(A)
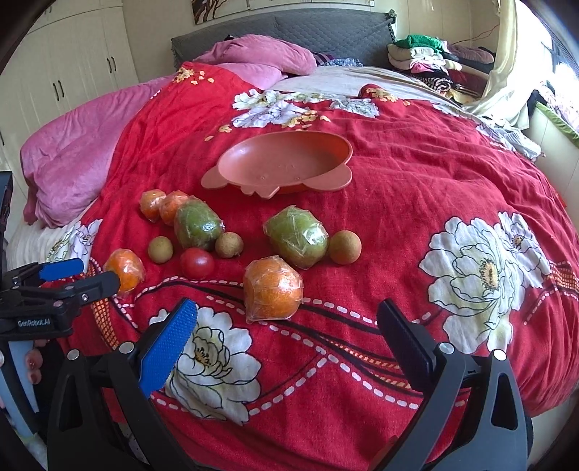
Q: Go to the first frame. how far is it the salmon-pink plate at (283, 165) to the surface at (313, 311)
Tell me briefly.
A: ~0.186 m
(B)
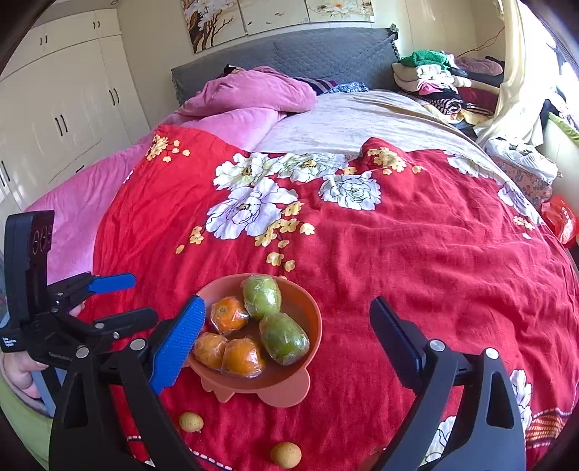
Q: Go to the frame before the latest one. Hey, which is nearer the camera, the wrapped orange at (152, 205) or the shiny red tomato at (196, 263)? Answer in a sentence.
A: The shiny red tomato is the nearer one.
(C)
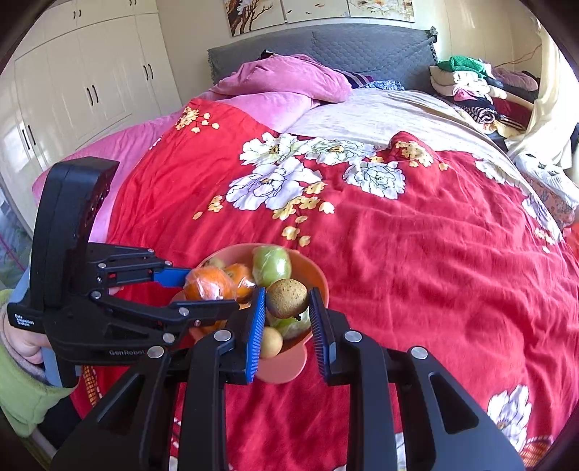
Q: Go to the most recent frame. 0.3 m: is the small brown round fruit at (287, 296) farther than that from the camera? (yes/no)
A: no
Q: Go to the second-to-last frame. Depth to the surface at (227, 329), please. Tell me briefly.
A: Roughly 0.209 m from the viewpoint.
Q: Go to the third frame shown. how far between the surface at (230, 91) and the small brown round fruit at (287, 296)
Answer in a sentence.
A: I get 0.948 m.
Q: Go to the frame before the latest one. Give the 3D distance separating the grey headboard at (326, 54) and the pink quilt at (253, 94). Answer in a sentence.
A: It comes to 1.226 m.
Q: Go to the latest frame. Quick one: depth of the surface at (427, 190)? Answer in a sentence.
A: It's about 0.297 m away.
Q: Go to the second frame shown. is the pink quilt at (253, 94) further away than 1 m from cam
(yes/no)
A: no
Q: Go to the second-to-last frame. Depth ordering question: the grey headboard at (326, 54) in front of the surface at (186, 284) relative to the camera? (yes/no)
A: no
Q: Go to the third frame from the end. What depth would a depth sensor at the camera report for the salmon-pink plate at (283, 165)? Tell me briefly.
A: 0.263 m.
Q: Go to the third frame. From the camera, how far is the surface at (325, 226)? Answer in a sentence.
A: It's about 0.269 m away.
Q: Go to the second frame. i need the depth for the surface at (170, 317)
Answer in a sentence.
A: The surface at (170, 317) sits about 0.241 m away.
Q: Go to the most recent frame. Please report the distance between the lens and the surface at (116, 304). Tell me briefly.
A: 0.101 m from the camera.
